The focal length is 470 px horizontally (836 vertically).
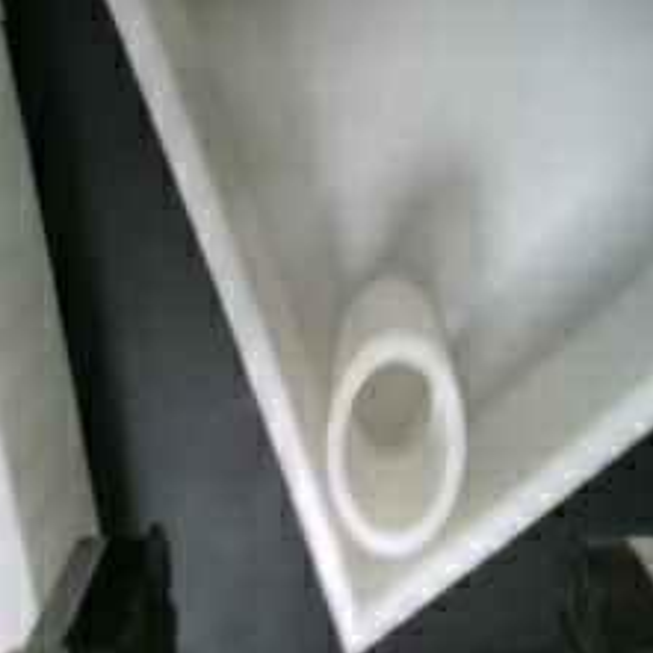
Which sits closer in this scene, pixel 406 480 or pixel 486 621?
pixel 406 480

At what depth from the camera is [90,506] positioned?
147 mm

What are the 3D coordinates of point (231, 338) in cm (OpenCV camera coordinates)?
(-2.8, 0.2, 13.8)

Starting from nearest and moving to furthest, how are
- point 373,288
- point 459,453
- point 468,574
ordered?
point 459,453 < point 373,288 < point 468,574

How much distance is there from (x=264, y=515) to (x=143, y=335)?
0.159 feet

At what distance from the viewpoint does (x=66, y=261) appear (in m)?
0.137

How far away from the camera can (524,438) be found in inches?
4.80

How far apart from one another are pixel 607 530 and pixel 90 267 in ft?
0.530

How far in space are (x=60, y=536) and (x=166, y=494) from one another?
0.030 meters

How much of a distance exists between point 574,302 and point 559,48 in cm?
3.9

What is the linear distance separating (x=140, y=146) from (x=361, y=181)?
2.40 inches

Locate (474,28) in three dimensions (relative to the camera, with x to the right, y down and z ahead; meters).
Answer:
(0.037, -0.043, 0.118)

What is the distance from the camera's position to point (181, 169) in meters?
0.101

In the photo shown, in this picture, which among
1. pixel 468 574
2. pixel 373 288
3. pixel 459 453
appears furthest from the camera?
pixel 468 574

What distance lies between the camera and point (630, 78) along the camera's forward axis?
11.9cm

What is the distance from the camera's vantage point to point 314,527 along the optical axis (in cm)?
11.3

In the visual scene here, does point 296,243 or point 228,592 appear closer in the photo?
point 296,243

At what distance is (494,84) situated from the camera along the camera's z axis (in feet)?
0.394

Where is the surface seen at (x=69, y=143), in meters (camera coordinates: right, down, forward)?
(-0.071, -0.028, 0.130)

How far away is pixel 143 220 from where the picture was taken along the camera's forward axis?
13.3cm

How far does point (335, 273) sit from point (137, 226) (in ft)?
0.186

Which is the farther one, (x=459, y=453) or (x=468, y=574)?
(x=468, y=574)

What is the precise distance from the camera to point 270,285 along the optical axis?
0.133 meters
